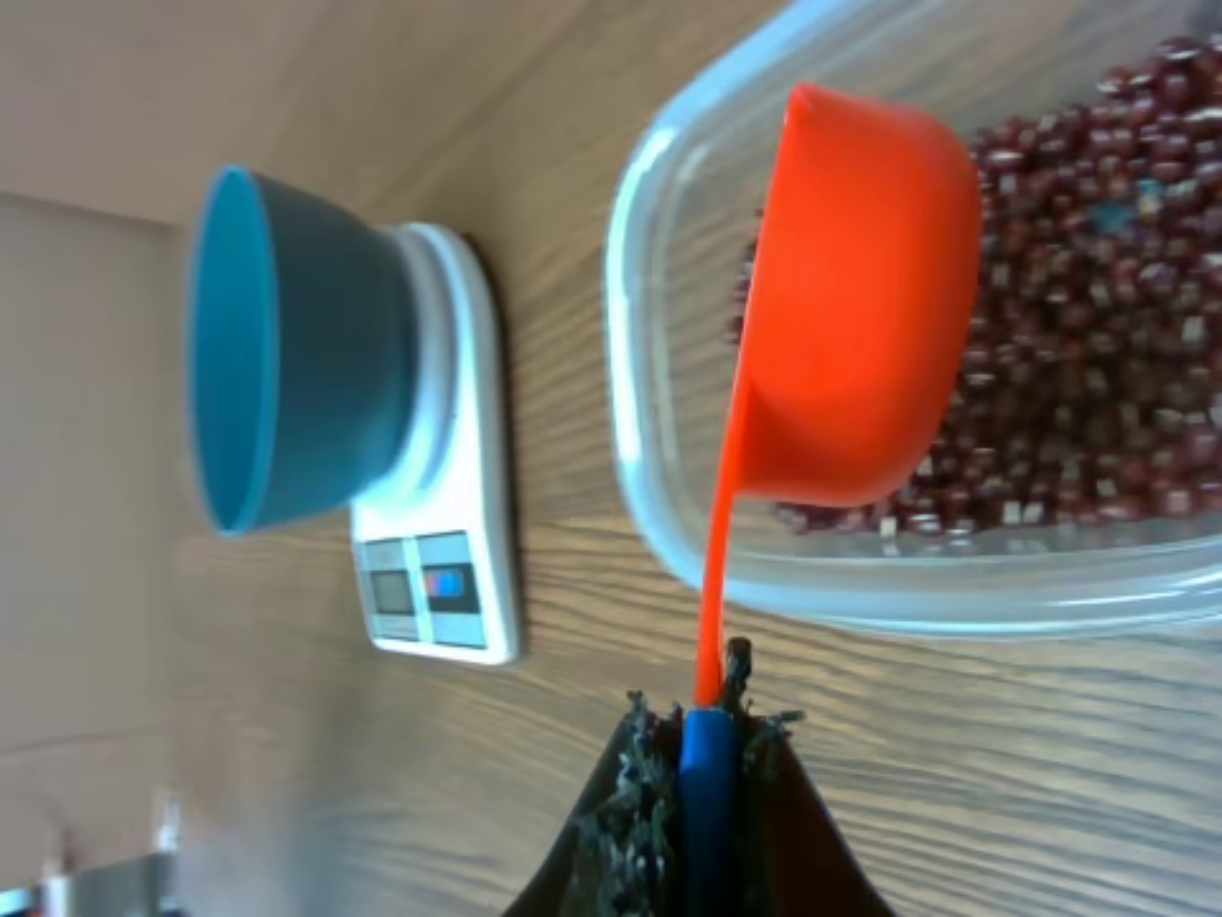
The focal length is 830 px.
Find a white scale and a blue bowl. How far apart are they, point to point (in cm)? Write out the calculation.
White scale: pixel (431, 520), depth ≈ 40.0 cm
Blue bowl: pixel (301, 291), depth ≈ 32.2 cm
Gap in the image plane ≈ 9.9 cm
Depth gap = 40.0 − 32.2 = 7.8 cm
Distance = √(gap in the image plane² + depth gap²) = √(9.9² + 7.8²) = 12.6 cm
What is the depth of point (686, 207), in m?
0.199
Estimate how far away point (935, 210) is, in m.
0.114
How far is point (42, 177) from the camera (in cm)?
83.7
